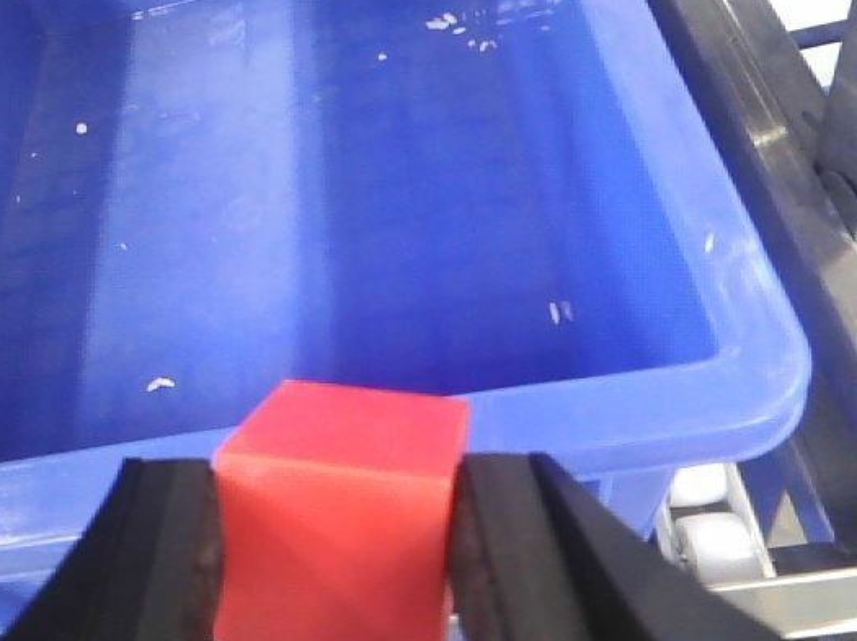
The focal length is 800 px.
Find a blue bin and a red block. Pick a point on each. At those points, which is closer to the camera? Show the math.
Blue bin: at (144, 173), depth ≈ 49.1 cm
Red block: at (337, 478), depth ≈ 10.4 cm
Depths: 10.4 < 49.1
Answer: red block
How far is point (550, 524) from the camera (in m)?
0.10
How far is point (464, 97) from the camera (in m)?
0.47
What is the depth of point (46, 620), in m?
0.08
